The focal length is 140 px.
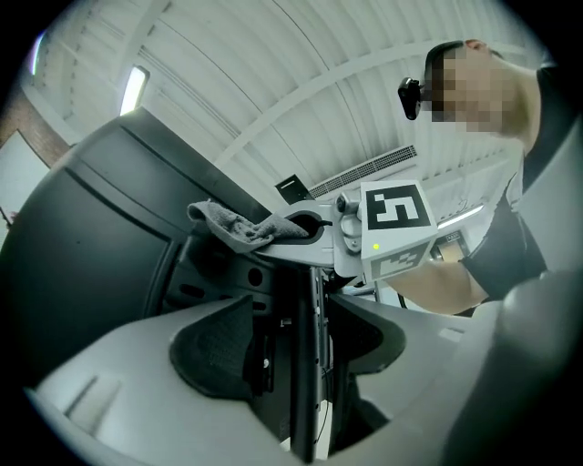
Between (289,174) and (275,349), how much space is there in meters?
1.787

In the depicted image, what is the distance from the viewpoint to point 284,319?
0.242m

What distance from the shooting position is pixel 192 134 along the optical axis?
1191 mm

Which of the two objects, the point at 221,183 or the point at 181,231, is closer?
the point at 181,231

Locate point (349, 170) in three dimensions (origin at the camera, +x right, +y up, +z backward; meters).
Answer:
(0.647, 0.661, -1.389)

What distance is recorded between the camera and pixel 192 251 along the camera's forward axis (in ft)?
0.501

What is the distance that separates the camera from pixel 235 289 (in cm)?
17.9

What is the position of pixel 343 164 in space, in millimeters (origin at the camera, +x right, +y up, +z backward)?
(661, 825, -1561)

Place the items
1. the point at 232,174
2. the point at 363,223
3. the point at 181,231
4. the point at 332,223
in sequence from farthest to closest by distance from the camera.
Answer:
1. the point at 232,174
2. the point at 181,231
3. the point at 332,223
4. the point at 363,223

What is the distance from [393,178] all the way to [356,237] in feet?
5.687

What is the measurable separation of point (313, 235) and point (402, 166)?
5.569 feet

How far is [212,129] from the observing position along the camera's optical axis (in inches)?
46.84

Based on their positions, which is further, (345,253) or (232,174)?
(232,174)

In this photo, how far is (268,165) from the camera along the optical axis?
1.610 m

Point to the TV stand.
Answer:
(300, 410)

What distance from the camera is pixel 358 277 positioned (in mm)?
139

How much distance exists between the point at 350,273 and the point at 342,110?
158.9 centimetres

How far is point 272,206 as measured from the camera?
2.233m
